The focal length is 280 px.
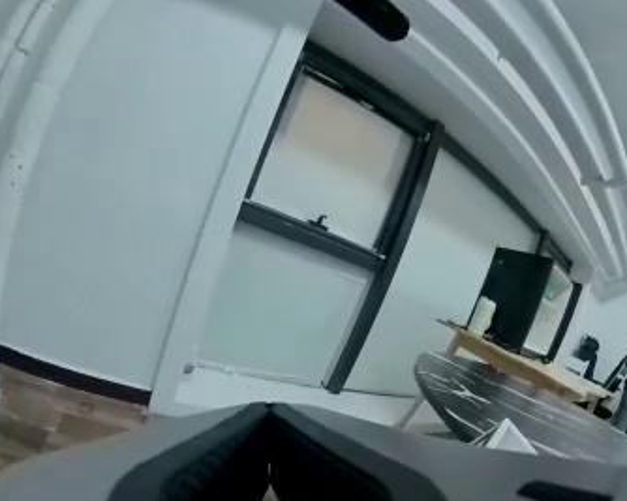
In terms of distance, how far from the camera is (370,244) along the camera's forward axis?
5.278ft

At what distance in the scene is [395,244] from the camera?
5.166 ft

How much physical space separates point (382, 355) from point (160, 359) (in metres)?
1.345

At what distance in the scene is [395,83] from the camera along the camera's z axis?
1.382 metres

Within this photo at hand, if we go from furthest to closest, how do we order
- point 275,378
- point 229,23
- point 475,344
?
point 275,378, point 475,344, point 229,23

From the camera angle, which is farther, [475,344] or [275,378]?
[275,378]

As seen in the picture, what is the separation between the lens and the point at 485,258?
2.041 meters

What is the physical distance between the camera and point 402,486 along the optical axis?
0.166 feet

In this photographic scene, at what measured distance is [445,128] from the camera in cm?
160.8

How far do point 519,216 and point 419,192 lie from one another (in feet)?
4.079

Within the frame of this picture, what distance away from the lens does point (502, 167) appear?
5.711 feet

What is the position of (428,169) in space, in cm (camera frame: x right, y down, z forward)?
(67.2, -46.5, 160.2)

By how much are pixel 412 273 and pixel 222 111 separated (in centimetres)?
138.8

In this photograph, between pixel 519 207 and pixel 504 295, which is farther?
pixel 519 207

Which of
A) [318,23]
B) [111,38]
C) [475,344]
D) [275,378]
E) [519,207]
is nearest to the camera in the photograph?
[111,38]

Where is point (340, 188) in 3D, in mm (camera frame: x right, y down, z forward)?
(144, -322, 1473)

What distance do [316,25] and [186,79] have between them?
0.703 metres

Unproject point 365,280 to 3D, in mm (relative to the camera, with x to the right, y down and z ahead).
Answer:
(294, 168, 1609)

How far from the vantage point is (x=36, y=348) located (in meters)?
0.711

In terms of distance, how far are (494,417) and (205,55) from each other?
1214 millimetres

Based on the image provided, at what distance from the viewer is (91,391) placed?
814 mm

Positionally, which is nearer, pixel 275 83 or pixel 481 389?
pixel 481 389

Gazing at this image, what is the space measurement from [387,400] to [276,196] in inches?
59.52
